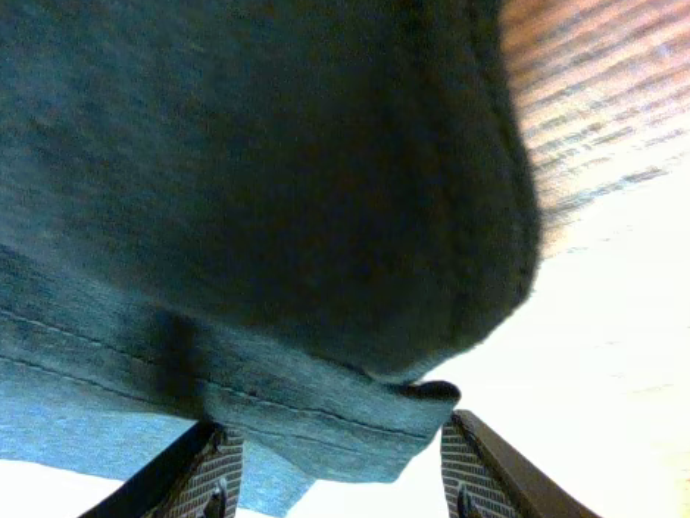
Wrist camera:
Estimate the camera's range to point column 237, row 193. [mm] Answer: 75 millimeters
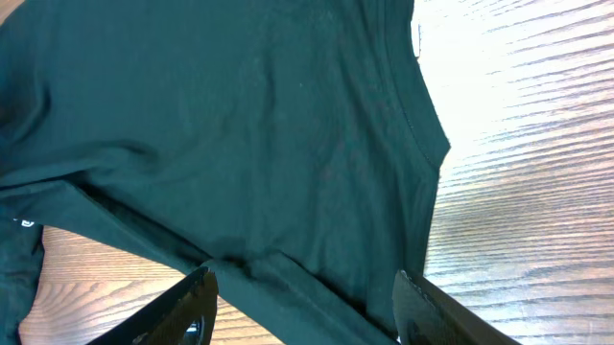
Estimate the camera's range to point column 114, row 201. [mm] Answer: 377 millimeters
